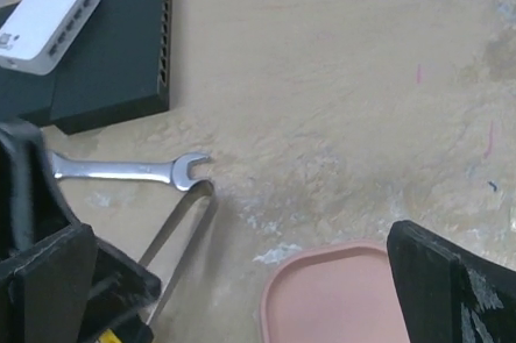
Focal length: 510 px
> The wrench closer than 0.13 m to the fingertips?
no
